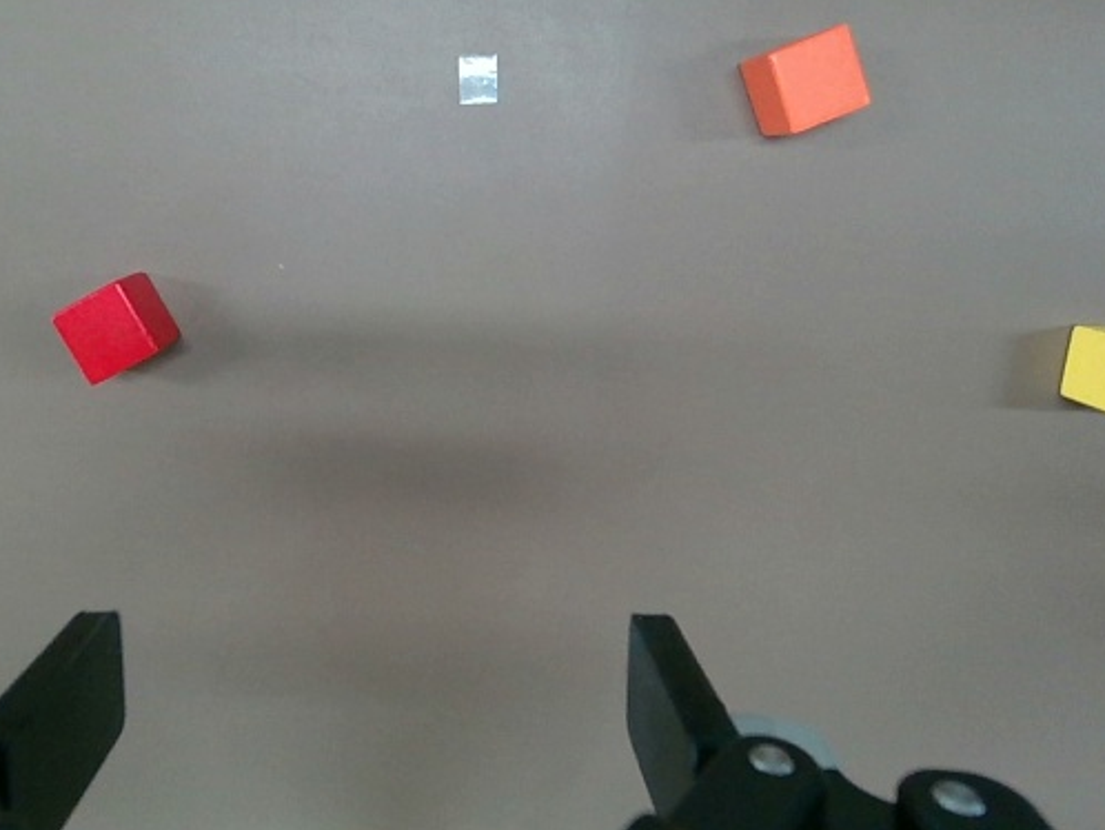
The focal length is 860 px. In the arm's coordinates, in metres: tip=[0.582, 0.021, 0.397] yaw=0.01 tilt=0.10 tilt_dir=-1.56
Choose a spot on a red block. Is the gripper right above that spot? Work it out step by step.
Red block: at (118, 327)
Going straight down, the gripper lands at: (417, 289)
Offset right in the image ≈ -0.176 m
Offset up in the image ≈ -0.009 m
Image right, in the arm's axes = (cos(yaw), sin(yaw)) = (cos(0.01), sin(0.01)) = (1.000, 0.010)
Image up, in the arm's axes = (-sin(yaw), cos(yaw)) = (-0.010, 1.000)
Move = offset right * image right + offset up * image up = -0.176 * (1.000, 0.010) + (-0.009) * (-0.010, 1.000) = (-0.176, -0.011) m
Goal = tip + move = (0.582, 0.021) + (-0.176, -0.011) = (0.406, 0.010) m
Length of the move = sqrt((-0.176)^2 + (-0.011)^2) = 0.176 m
Lined up (within 0.02 m)? 0.176 >= 0.02, so no
